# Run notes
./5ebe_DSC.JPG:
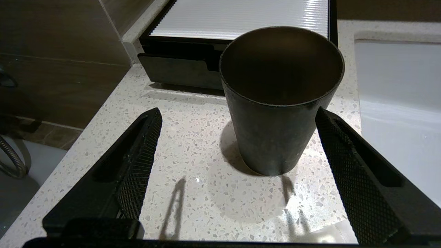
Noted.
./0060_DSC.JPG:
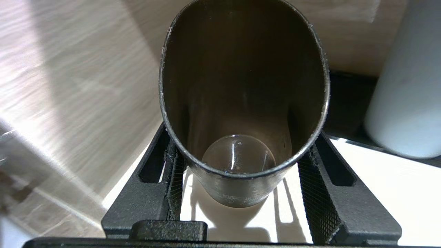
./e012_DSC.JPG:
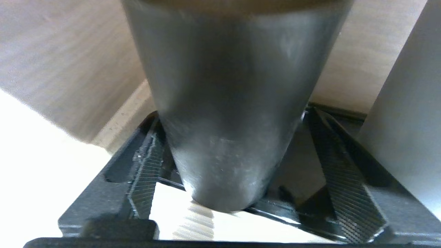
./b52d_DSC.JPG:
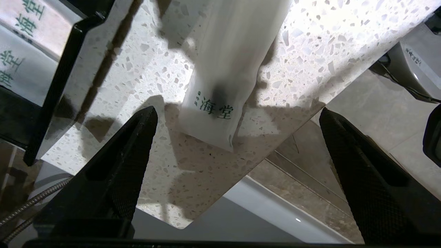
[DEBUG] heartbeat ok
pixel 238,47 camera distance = 12 centimetres
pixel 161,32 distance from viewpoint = 12 centimetres
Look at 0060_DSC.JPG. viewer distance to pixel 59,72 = 13 centimetres
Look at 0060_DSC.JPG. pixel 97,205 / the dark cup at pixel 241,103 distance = 15 centimetres
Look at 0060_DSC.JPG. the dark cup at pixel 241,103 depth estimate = 12 centimetres
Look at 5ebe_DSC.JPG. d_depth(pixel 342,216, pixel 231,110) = 3 centimetres
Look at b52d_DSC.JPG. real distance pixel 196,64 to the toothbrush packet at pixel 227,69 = 2 centimetres
